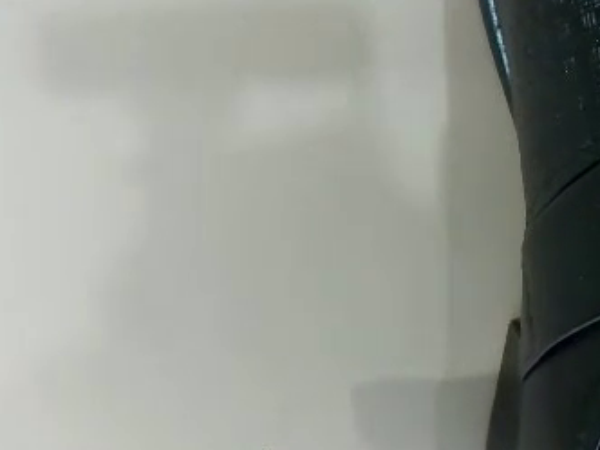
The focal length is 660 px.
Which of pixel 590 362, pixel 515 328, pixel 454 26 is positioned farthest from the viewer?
pixel 515 328

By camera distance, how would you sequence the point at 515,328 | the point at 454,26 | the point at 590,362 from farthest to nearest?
the point at 515,328
the point at 454,26
the point at 590,362

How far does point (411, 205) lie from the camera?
0.167 meters

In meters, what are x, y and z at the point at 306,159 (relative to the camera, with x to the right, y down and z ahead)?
(0.001, -0.016, 0.162)

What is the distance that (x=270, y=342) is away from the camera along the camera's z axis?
17.6 cm

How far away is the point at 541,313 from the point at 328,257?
0.069 m

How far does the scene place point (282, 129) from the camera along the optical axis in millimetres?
160

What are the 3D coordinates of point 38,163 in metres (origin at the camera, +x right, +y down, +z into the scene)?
(-0.067, -0.017, 0.160)

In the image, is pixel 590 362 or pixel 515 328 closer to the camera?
pixel 590 362

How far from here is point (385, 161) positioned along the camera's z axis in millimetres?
163

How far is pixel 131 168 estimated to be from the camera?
16.1 centimetres

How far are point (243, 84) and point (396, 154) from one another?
42mm

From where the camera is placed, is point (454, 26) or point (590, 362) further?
point (454, 26)

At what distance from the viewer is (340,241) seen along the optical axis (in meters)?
0.169

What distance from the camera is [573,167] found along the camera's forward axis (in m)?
0.102

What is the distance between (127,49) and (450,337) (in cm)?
11.5

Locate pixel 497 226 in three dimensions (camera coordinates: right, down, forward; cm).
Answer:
(5.2, 0.0, 16.9)

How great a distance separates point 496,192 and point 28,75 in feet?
0.405

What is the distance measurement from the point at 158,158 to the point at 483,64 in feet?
0.275

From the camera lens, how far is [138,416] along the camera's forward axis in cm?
18.2

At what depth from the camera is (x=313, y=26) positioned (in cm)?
15.3

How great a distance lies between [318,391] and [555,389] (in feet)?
0.282

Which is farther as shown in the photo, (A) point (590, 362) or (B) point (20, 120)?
(B) point (20, 120)
